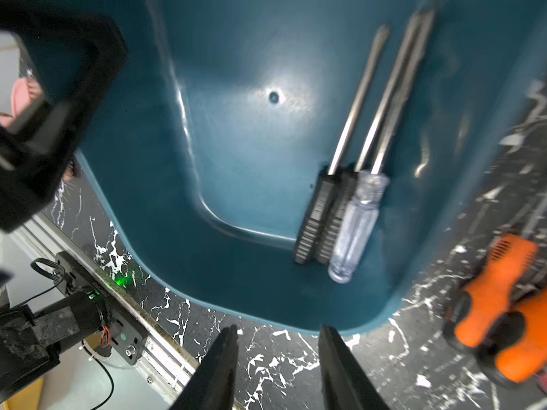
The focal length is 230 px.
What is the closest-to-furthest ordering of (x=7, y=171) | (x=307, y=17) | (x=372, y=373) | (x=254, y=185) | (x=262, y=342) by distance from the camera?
(x=7, y=171), (x=307, y=17), (x=254, y=185), (x=372, y=373), (x=262, y=342)

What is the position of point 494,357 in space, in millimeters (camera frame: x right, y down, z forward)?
(146, 94, 145)

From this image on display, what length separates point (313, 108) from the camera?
151 mm

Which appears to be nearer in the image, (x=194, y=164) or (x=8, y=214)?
(x=8, y=214)

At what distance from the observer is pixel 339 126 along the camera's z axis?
0.151 meters

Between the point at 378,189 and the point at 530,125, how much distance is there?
10.0 cm

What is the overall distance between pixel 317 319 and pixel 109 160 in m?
0.156

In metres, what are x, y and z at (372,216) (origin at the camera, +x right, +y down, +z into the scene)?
(0.066, 0.007, 0.151)

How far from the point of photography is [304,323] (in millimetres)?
155

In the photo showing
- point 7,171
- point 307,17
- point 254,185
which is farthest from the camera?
point 254,185

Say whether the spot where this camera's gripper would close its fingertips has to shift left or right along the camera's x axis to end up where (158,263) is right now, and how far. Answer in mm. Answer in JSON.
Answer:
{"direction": "left", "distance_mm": 85}

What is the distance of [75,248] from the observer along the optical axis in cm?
37.7

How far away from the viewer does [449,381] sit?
0.185 metres

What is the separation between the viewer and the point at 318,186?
0.160 meters

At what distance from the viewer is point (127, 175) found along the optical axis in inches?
5.62

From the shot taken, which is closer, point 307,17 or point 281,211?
point 307,17

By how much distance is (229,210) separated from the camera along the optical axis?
203mm

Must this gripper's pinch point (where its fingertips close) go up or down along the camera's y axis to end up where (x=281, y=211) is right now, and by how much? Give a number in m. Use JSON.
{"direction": "up", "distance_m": 0.047}

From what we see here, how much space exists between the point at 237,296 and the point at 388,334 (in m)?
0.138

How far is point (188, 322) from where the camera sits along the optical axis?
0.977 ft

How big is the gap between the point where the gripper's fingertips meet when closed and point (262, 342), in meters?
0.187

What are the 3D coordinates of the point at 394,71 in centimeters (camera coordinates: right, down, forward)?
(6.8, -7.0, 12.8)

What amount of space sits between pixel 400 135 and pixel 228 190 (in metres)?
0.131

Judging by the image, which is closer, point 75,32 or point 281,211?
point 75,32

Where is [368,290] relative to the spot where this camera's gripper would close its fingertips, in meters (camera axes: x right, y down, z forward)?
(0.058, 0.000, 0.051)

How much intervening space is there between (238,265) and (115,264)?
0.826ft

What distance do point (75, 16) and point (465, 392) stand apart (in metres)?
0.327
